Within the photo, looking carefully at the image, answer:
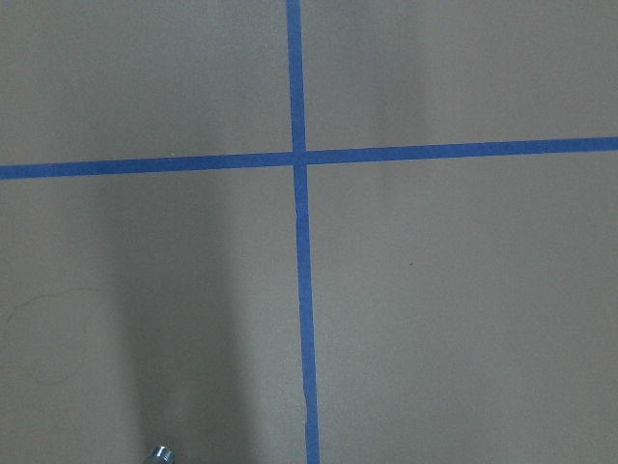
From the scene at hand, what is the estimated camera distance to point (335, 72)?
0.328m

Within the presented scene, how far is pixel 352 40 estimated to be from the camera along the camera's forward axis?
1.069 ft

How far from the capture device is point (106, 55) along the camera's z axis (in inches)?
12.75

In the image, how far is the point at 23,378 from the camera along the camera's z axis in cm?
34.2

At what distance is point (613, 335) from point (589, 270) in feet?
0.186

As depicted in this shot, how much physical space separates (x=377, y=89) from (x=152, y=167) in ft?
0.580

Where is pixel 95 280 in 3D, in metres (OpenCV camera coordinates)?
(-0.162, 0.038, 0.337)

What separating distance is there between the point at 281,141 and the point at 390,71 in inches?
3.76

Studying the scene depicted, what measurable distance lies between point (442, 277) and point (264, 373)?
15.6 centimetres

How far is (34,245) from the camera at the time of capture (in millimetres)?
334

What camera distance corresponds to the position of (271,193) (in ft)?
1.097

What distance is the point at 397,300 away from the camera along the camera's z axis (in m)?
0.343

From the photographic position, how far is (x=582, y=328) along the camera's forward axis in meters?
0.347

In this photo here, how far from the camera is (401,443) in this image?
352mm

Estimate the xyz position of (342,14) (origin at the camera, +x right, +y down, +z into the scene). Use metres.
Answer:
(0.024, -0.157, 0.324)

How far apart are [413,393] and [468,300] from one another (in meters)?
0.085

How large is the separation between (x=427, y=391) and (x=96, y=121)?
32.5cm

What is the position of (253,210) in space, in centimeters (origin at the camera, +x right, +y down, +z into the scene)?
(-4.2, -1.5, 33.5)
